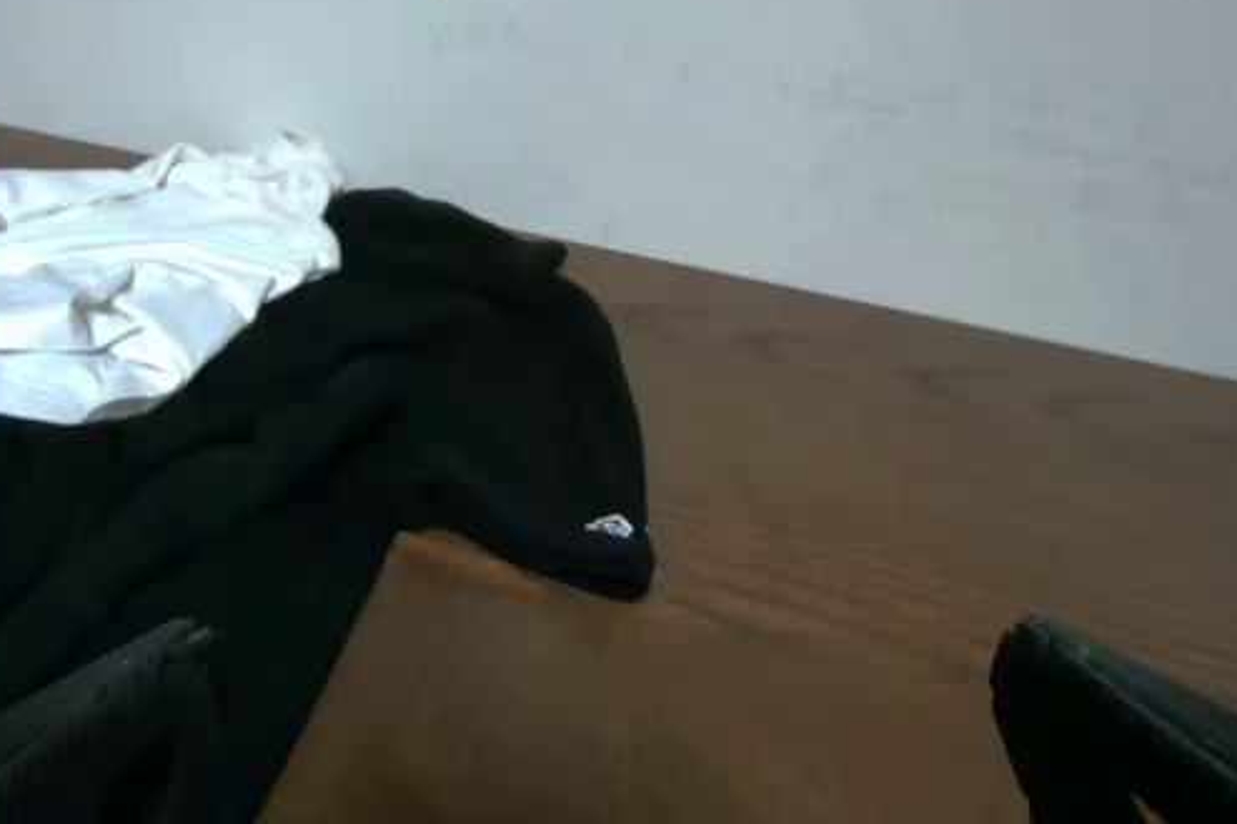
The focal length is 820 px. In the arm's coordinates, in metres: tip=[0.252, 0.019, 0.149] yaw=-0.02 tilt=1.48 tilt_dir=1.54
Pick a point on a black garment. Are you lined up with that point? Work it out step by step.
Black garment: at (184, 502)
Spot straight below the gripper: below the image
Gap right in the image ≈ -0.135 m
Gap up in the image ≈ 0.169 m
Image right, in the arm's axes = (cos(yaw), sin(yaw)) = (cos(-0.02), sin(-0.02)) = (1.000, -0.020)
Image up, in the arm's axes = (-sin(yaw), cos(yaw)) = (0.020, 1.000)
Move = gap right · image right + gap up · image up = -0.135 · (1.000, -0.020) + 0.169 · (0.020, 1.000) = (-0.132, 0.172) m
New position = tip + move = (0.252, 0.019) + (-0.132, 0.172) = (0.120, 0.191) m
Length of the move = √((-0.132)² + 0.172²) = 0.217 m
Lined up (within 0.02 m)? 0.217 ≥ 0.02, so no
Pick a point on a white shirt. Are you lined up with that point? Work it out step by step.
White shirt: at (58, 271)
Spot straight below the gripper: below the image
Gap right in the image ≈ -0.242 m
Gap up in the image ≈ 0.283 m
Image right, in the arm's axes = (cos(yaw), sin(yaw)) = (cos(-0.02), sin(-0.02)) = (1.000, -0.020)
Image up, in the arm's axes = (-sin(yaw), cos(yaw)) = (0.020, 1.000)
Move = gap right · image right + gap up · image up = -0.242 · (1.000, -0.020) + 0.283 · (0.020, 1.000) = (-0.236, 0.288) m
New position = tip + move = (0.252, 0.019) + (-0.236, 0.288) = (0.016, 0.307) m
Length of the move = √((-0.236)² + 0.288²) = 0.372 m
Lined up (within 0.02 m)? 0.372 ≥ 0.02, so no
